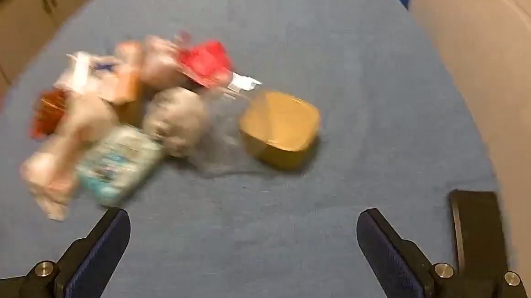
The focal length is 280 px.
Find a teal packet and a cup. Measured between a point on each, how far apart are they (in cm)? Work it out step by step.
Teal packet: at (121, 164), depth ≈ 25.1 cm
Cup: at (279, 130), depth ≈ 26.1 cm
Gap in the image plane ≈ 15.4 cm
Depth gap = 26.1 - 25.1 = 1.0 cm
Straight-line distance = sqrt(gap in the image plane^2 + depth gap^2) = sqrt(15.4^2 + 1.0^2) = 15.4 cm
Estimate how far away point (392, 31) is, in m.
0.437
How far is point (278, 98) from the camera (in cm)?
28.6
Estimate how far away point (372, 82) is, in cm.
34.9
